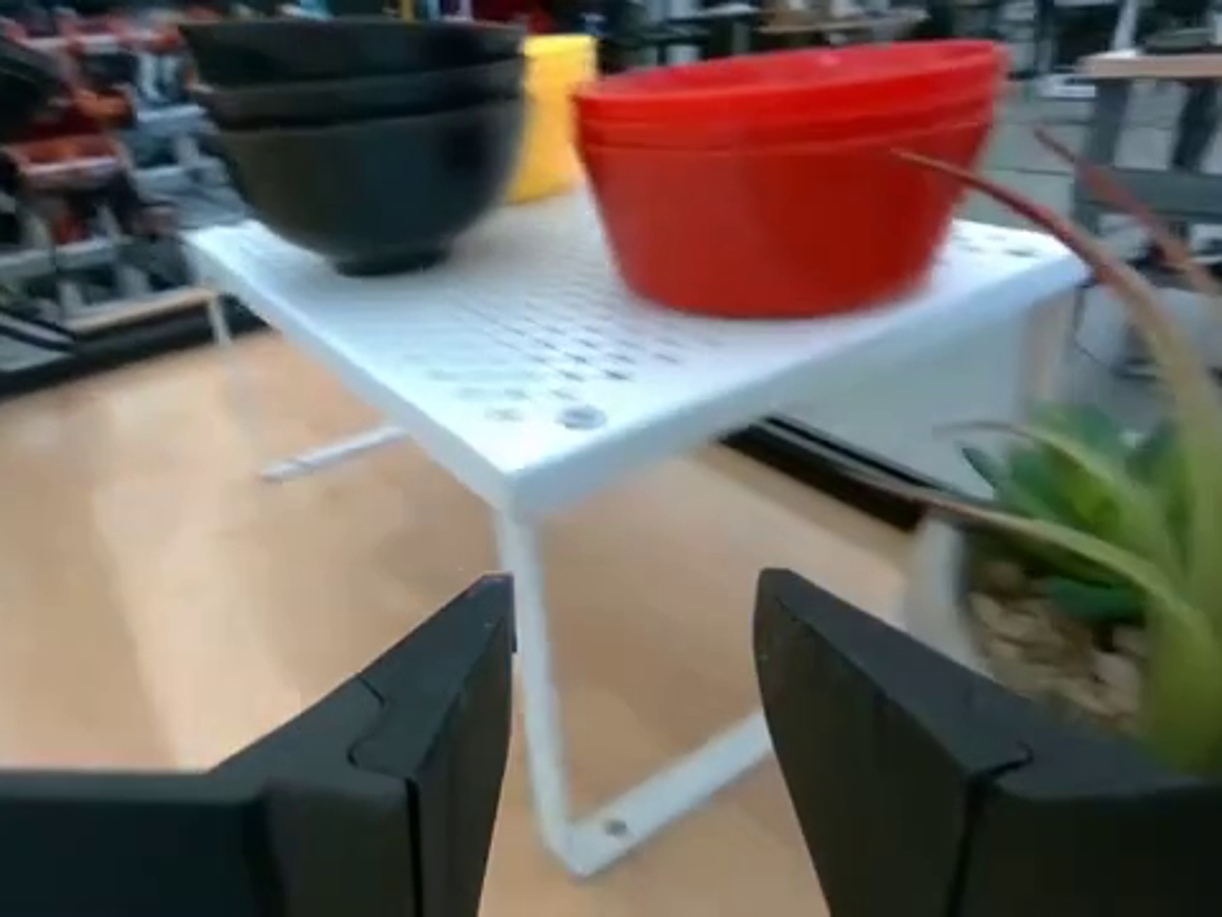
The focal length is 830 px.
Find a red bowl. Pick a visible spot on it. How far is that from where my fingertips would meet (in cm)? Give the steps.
Where the fingertips would meet: pixel (628, 605), depth ≈ 10.9 cm
Red bowl: pixel (780, 230), depth ≈ 20.7 cm
Forward = object depth - fingertip depth = 20.7 - 10.9 = 9.8 cm
Right of the fingertips ≈ 4.8 cm
Down from the fingertips ≈ -7.7 cm
Total distance = √(forward² + right² + down²) = √(9.8² + 4.8² + (-7.7)²) = 13.4 cm
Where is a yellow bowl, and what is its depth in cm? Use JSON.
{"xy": [558, 52], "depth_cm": 37.1}
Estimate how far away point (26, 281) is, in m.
2.144
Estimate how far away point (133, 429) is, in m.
0.546
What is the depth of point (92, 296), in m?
2.255
